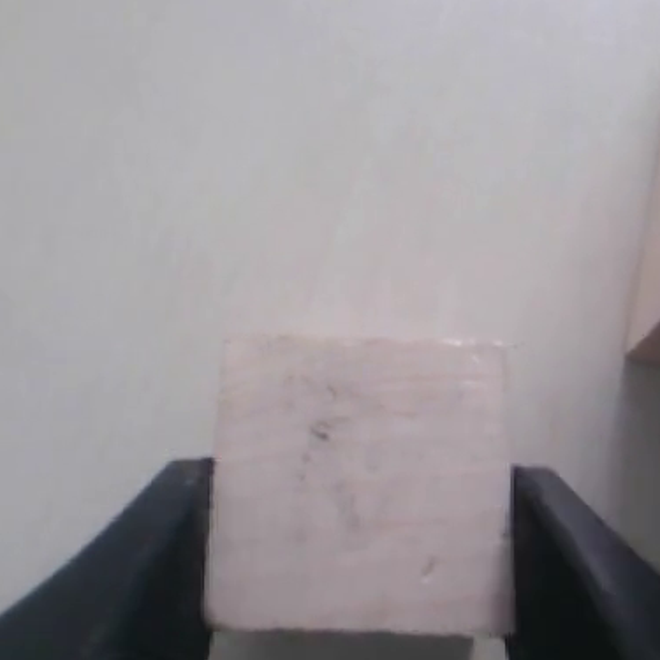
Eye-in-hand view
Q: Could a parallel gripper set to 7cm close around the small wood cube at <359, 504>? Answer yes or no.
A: yes
